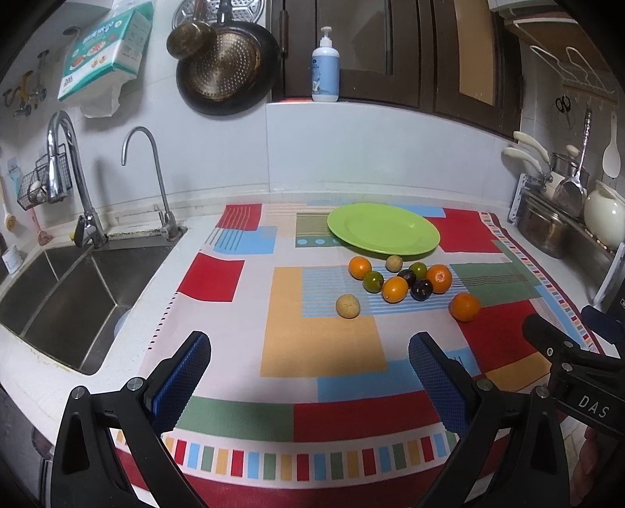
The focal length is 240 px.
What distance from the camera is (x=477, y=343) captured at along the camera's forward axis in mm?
229

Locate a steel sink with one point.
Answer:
(66, 301)

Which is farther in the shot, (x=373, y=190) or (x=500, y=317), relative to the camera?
(x=373, y=190)

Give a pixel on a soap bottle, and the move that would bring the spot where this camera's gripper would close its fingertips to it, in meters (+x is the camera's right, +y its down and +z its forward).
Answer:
(325, 66), offset (0.034, -0.442, 0.235)

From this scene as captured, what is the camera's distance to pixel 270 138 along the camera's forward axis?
0.46 meters

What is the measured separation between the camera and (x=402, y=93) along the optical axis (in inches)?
17.40

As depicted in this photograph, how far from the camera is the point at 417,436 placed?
153 mm

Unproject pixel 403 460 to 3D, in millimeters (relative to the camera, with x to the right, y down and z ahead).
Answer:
(77, 160, 138)

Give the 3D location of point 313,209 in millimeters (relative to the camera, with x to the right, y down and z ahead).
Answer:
(8, -122, 511)

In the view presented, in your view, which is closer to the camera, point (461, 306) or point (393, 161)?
point (461, 306)

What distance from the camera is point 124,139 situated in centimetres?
40.4

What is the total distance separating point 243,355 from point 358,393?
0.397ft

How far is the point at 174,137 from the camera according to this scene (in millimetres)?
429

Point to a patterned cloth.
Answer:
[320,351]

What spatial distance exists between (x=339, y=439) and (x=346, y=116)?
53.2 cm

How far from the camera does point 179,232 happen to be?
475 millimetres

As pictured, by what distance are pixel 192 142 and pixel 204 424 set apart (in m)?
0.53

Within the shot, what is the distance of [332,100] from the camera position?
1.384ft

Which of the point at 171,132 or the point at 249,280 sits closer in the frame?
the point at 249,280

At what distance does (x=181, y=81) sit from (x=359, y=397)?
1.975 ft

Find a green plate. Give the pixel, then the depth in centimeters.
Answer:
[383, 228], 45.1 centimeters
